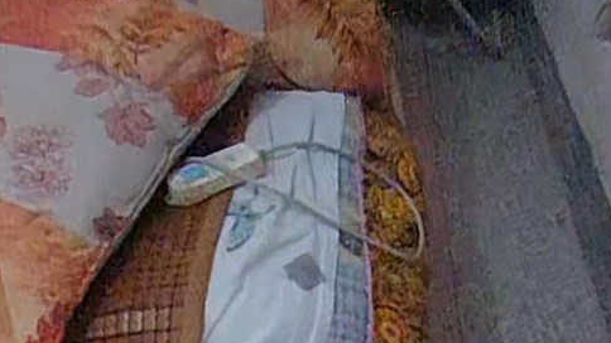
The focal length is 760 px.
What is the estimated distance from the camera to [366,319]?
0.901m

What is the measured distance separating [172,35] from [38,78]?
0.180 meters

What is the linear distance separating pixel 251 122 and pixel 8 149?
0.341 metres

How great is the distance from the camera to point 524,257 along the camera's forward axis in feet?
3.758

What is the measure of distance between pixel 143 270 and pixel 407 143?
0.497 metres

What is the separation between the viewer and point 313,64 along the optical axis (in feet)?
3.952

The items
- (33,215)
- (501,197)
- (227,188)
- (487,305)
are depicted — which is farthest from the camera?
(501,197)

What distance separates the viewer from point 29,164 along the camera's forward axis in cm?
88.1

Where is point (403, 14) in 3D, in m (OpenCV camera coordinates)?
(0.171, -0.275, 1.341)

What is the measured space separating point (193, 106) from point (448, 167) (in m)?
0.448

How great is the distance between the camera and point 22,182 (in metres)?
0.876

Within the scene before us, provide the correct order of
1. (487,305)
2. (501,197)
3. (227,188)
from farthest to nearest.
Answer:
1. (501,197)
2. (487,305)
3. (227,188)

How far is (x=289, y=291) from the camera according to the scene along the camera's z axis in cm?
88.6

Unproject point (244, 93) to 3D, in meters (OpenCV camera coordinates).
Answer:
(-0.088, -0.112, 1.101)

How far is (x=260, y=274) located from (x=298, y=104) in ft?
1.153

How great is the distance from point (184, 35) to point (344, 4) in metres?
0.292

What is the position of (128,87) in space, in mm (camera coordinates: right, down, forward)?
(-226, -107, 972)

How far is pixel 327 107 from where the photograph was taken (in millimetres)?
1143

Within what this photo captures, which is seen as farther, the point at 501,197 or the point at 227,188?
the point at 501,197

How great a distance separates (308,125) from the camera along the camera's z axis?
3.614ft

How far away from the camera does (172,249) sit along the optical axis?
93.1 centimetres

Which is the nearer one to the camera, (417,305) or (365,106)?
(417,305)

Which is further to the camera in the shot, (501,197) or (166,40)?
(501,197)
